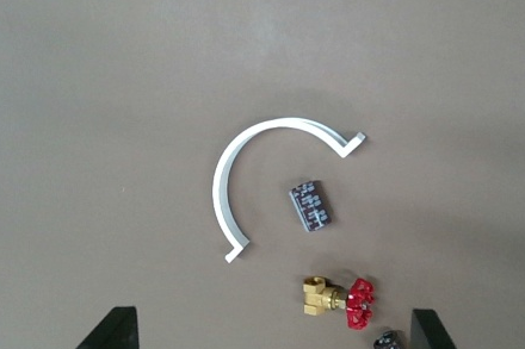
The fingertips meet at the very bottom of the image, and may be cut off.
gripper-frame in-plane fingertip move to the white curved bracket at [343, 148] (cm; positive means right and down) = 5, -5
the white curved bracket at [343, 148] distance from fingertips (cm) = 30
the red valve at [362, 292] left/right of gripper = right
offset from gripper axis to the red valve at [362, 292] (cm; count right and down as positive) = 7, 10
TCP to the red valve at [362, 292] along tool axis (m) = 0.29
